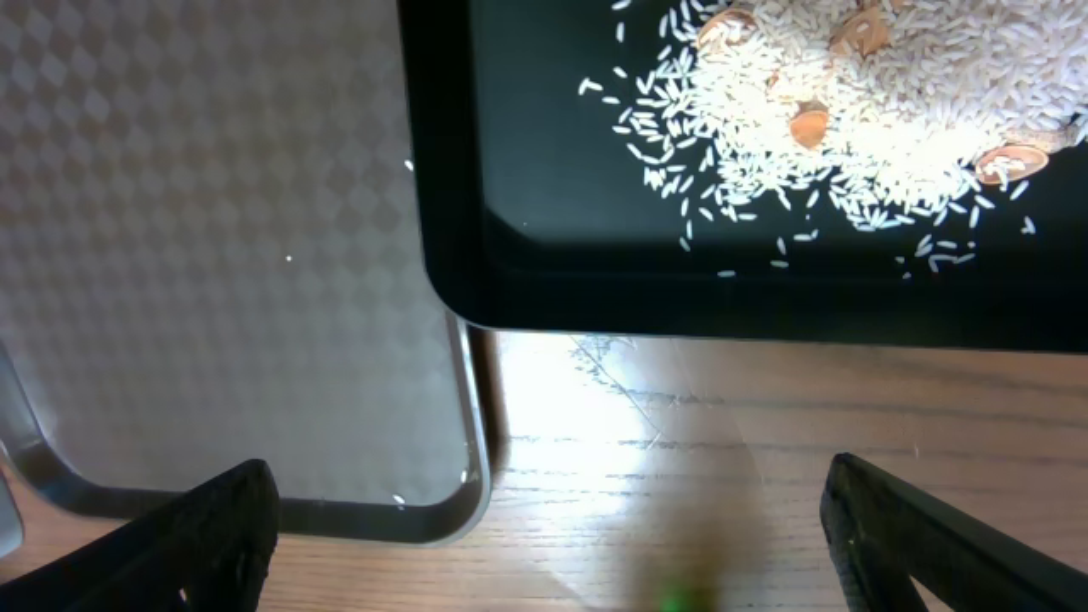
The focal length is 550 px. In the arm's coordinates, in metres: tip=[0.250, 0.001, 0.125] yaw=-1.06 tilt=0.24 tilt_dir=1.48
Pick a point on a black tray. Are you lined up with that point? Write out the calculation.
Black tray: at (553, 254)
Where the gripper would land: (604, 305)
Error right in the image ≈ -0.023 m
Error up in the image ≈ 0.015 m
Image right, in the arm's axes = (cos(yaw), sin(yaw)) = (cos(-1.06), sin(-1.06)) = (0.489, -0.872)
Image up, in the arm's axes = (-sin(yaw), cos(yaw)) = (0.872, 0.489)
Move = error right × image right + error up × image up = -0.023 × (0.489, -0.872) + 0.015 × (0.872, 0.489) = (0.002, 0.027) m
Target = tip + move = (0.250, 0.001) + (0.002, 0.027) = (0.252, 0.028) m
Length of the move = √(0.002² + 0.027²) = 0.027 m
Lined up (within 0.02 m)? 0.027 ≥ 0.02, so no
